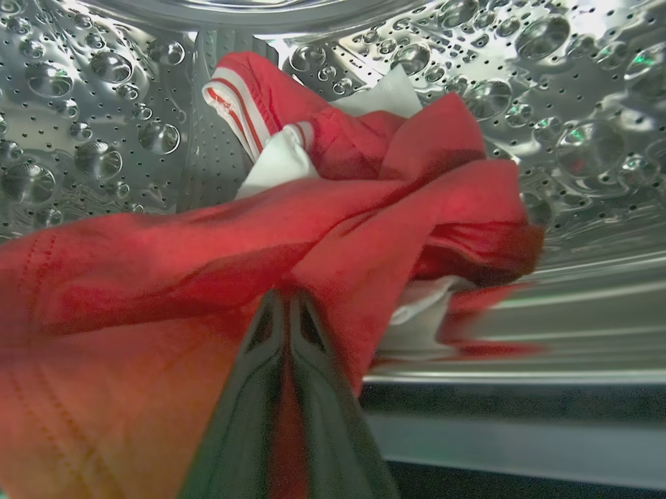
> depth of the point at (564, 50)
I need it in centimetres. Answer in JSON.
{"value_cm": 21.0}
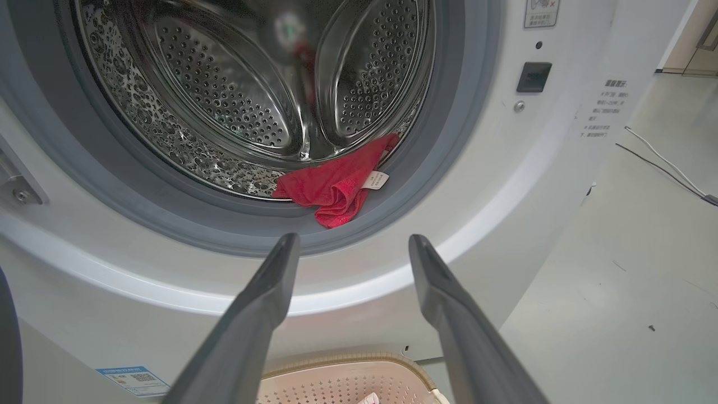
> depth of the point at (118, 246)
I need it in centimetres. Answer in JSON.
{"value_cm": 24.5}
